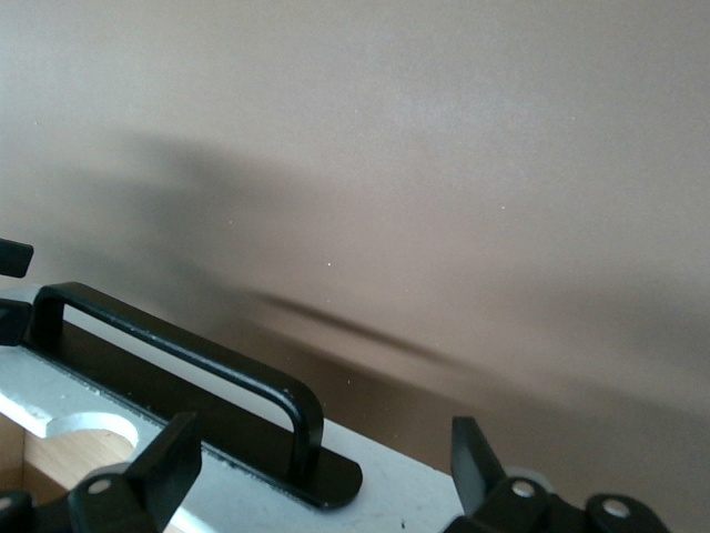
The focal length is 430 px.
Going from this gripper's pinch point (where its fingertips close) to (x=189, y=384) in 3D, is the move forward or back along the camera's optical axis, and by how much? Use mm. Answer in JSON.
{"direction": "forward", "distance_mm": 36}

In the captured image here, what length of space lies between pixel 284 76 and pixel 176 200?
0.143 m

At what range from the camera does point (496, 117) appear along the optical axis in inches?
10.24

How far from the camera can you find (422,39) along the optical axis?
0.271 metres

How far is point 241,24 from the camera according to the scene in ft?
1.053

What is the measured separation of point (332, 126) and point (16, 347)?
0.742 ft

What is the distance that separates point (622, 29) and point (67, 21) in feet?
1.489

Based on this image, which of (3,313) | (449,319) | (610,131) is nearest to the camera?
(3,313)

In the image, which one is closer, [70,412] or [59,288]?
[70,412]

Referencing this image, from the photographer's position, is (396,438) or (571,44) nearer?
(571,44)

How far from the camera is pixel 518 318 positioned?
0.892 feet

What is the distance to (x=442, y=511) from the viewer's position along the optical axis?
0.533 ft

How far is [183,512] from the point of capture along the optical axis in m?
0.148

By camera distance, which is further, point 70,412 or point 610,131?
point 610,131

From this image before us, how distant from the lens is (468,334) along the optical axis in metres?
0.286

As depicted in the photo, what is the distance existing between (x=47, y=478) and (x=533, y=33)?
0.421 meters

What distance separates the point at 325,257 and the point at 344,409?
0.119 metres

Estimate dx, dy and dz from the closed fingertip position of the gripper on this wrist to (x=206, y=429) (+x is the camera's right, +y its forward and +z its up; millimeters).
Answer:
(-52, 14, -7)

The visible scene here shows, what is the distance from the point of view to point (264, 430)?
0.181 meters

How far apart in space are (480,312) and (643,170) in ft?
0.402

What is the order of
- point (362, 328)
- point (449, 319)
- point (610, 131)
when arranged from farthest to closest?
1. point (362, 328)
2. point (449, 319)
3. point (610, 131)

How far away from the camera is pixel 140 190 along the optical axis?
385mm

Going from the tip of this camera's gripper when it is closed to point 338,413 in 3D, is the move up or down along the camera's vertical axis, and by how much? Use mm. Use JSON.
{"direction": "down", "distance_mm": 53}

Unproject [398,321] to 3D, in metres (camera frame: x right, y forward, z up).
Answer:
(0.029, 0.304, -0.038)

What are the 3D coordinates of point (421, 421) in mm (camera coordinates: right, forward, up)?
(45, 307, -110)

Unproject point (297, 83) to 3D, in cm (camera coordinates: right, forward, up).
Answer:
(-4.3, 30.9, 13.3)

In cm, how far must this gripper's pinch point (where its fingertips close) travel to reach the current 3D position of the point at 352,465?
2.3
